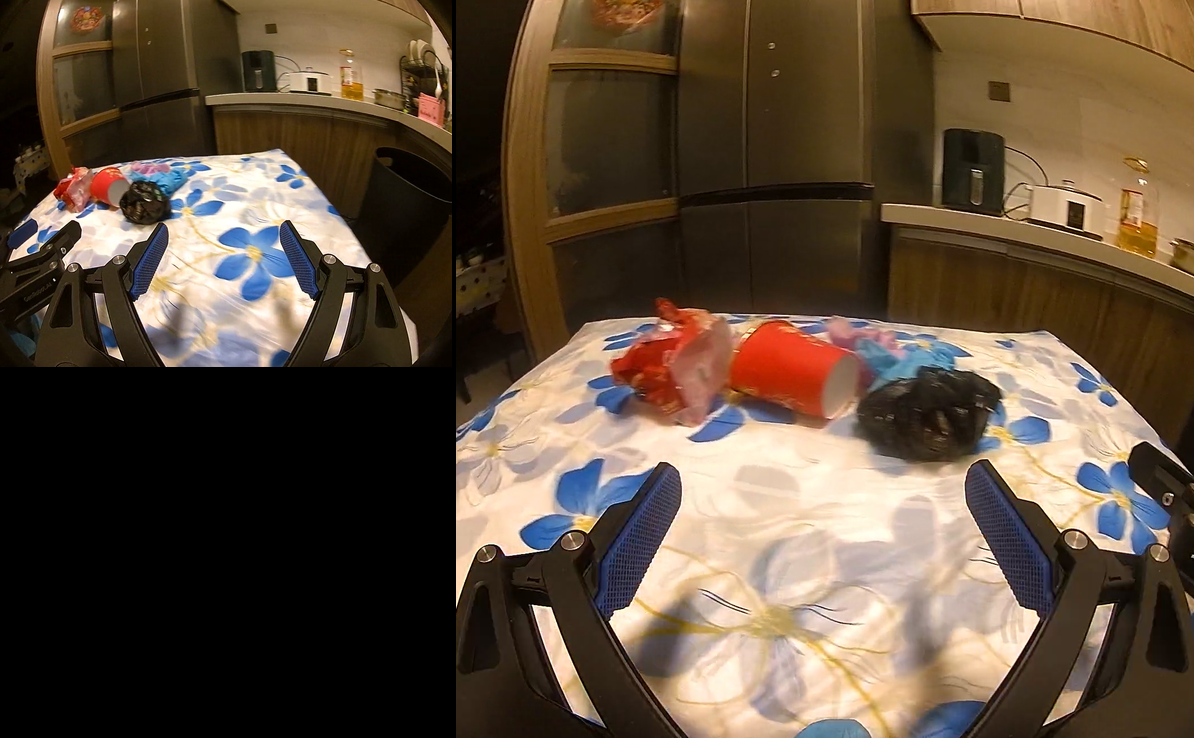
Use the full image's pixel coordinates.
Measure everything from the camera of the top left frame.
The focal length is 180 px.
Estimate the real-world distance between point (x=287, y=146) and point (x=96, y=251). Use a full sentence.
The segment joining point (x=287, y=146) and point (x=96, y=251) has a length of 0.838 m.

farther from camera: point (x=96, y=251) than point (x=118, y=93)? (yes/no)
no

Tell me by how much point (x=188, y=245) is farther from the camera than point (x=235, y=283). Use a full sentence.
In this image, point (x=188, y=245) is behind point (x=235, y=283) by roughly 0.045 m.

